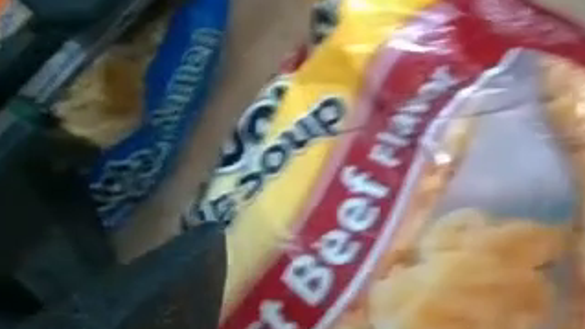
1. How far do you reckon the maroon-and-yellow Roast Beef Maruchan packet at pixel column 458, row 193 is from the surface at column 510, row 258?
13 millimeters
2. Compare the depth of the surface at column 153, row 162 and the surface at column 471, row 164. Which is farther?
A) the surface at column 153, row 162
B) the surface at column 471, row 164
A
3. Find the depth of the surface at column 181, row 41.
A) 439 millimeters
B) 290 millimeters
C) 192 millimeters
C
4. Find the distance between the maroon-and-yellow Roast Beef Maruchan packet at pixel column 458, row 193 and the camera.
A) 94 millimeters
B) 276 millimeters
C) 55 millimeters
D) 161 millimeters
A
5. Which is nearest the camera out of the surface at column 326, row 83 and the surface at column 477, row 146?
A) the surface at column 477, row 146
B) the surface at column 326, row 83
A
